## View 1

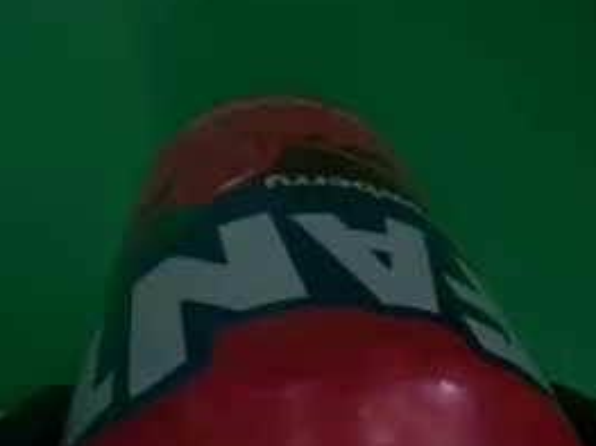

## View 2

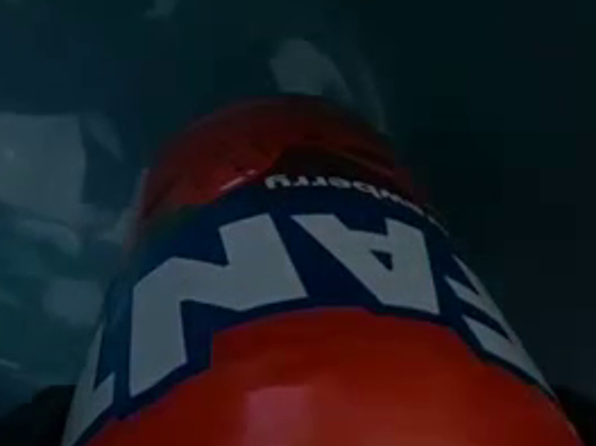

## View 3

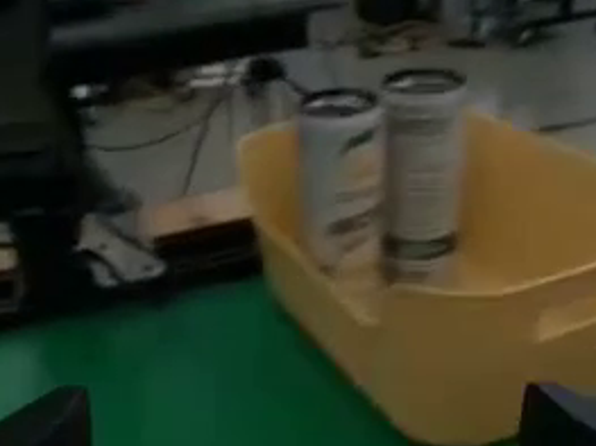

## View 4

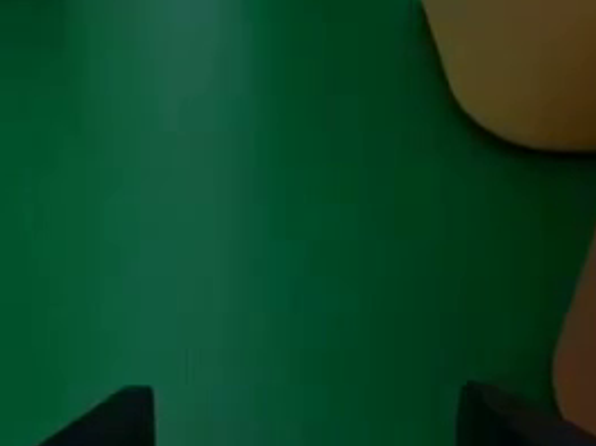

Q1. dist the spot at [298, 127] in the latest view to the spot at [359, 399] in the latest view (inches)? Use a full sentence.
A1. The real-world distance between the spot at [298, 127] in the latest view and the spot at [359, 399] in the latest view is approximately 5.5 inches.

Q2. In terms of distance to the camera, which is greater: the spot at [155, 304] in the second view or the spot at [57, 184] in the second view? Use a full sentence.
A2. Checking the spot at [155, 304] in the second view against the spot at [57, 184] in the second view, the farther from the camera turns out to be the spot at [57, 184] in the second view.

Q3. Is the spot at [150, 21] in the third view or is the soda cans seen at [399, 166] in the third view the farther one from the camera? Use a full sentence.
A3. Comparing the spot at [150, 21] in the third view with the soda cans seen at [399, 166] in the third view, the object at greater depth is the spot at [150, 21] in the third view.

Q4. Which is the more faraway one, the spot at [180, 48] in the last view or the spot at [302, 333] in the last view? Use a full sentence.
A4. Seen from the camera, of the spot at [180, 48] in the last view and the spot at [302, 333] in the last view the further one is the spot at [180, 48] in the last view.

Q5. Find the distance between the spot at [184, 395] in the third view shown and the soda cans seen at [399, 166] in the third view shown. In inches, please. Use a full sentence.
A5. distance from the spot at [184, 395] in the third view shown to the soda cans seen at [399, 166] in the third view shown is roughly 8.3 inches

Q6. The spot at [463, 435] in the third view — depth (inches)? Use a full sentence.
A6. The estimated depth of the spot at [463, 435] in the third view from the camera is 16.1 inches.

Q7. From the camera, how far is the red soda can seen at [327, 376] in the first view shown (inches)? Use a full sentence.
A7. The depth of the red soda can seen at [327, 376] in the first view shown is 2.8 inches.

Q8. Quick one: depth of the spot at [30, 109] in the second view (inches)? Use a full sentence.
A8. Relative to the camera, the spot at [30, 109] in the second view sits at a depth of 8.1 inches.

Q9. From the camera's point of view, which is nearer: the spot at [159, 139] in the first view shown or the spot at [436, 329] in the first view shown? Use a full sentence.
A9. The spot at [159, 139] in the first view shown and the spot at [436, 329] in the first view shown differ in depth, and the closer of them is the spot at [436, 329] in the first view shown.

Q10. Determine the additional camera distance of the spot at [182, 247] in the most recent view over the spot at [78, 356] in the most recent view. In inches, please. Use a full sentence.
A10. From the viewpoint, the spot at [182, 247] in the most recent view is farther than the spot at [78, 356] in the most recent view by approximately 1.5 inches.

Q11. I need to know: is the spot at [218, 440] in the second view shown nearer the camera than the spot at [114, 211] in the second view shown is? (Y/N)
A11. Y

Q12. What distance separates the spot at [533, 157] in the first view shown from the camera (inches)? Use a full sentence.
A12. Relative to the camera, the spot at [533, 157] in the first view shown sits at a depth of 10.2 inches.

